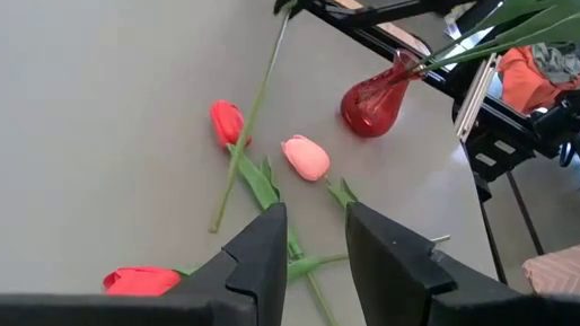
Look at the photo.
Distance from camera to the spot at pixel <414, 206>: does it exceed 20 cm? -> Yes
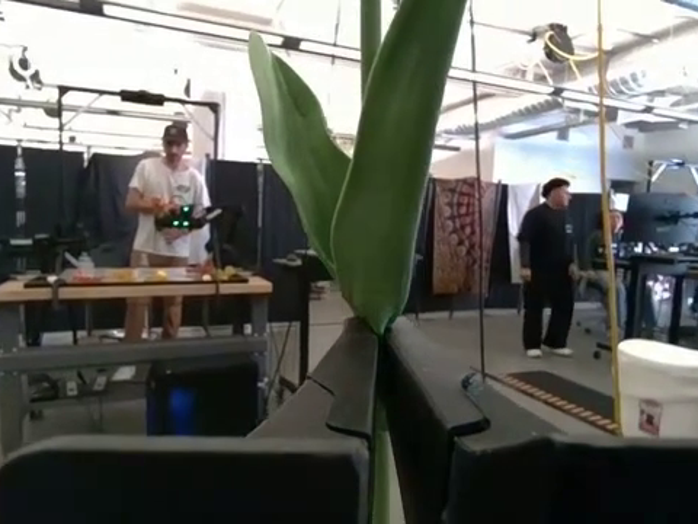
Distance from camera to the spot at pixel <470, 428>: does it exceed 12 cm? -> No
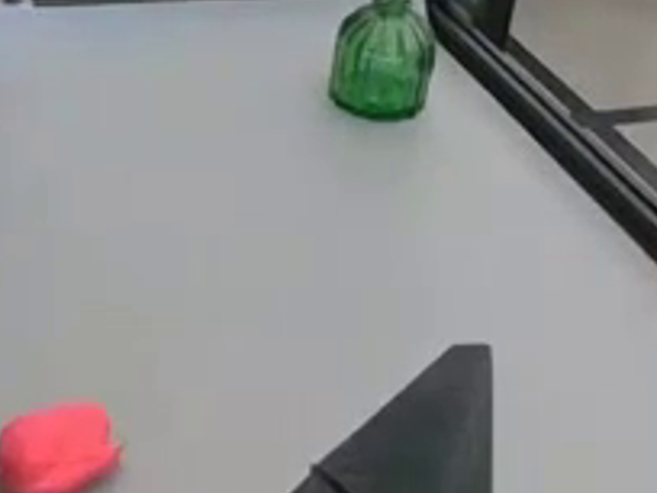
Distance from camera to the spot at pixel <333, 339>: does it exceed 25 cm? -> Yes
